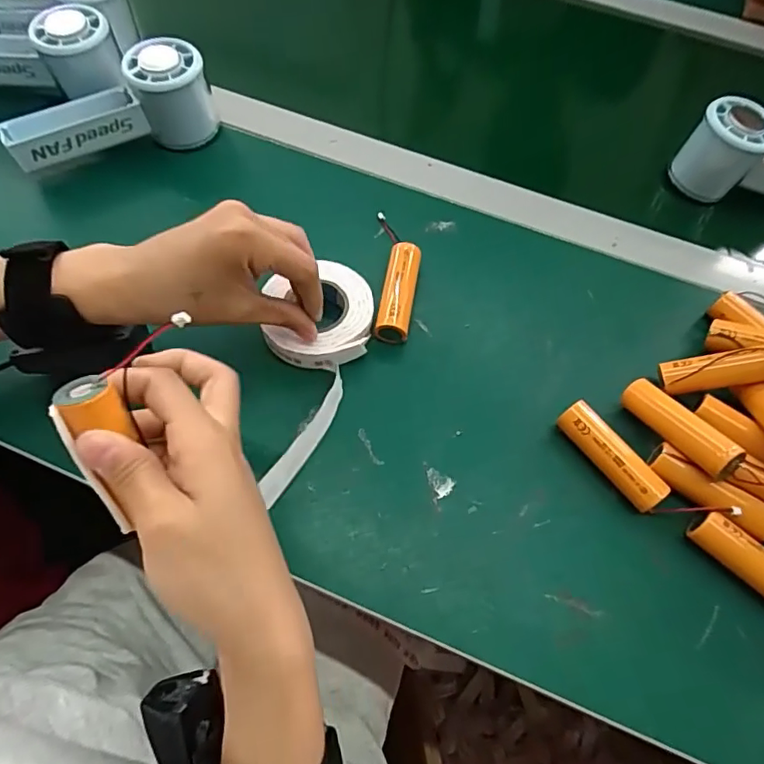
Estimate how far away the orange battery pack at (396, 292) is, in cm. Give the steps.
Edges: (407, 242), (388, 342)
Real size ≈ 7.0 cm
Apparent size = √((407 − 388)² + (342 − 242)²) = 102 px
Focal length ≈ 530 px
Depth = focal length × real size ÷ apparent size = 530 × 7.0 ÷ 102 = 36.4 cm
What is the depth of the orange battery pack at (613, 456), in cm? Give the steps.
Edges: (565, 410), (659, 503)
Real size ≈ 7.9 cm
Apparent size = √((659 − 565)² + (503 − 410)²) = 132 px
Depth = focal length × real size ÷ apparent size = 530 × 7.9 ÷ 132 = 31.7 cm
